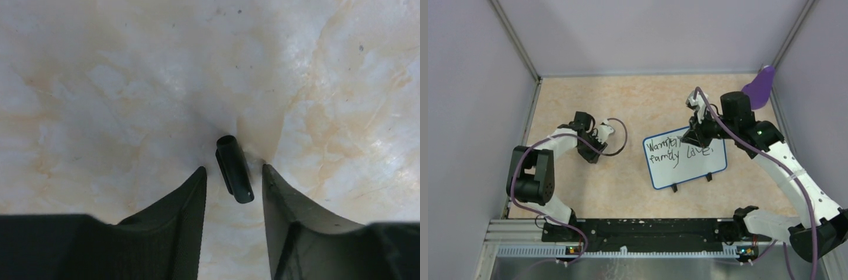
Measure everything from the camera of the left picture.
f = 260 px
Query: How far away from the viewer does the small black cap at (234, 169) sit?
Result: 137 millimetres
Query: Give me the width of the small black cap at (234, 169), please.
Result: 14 millimetres
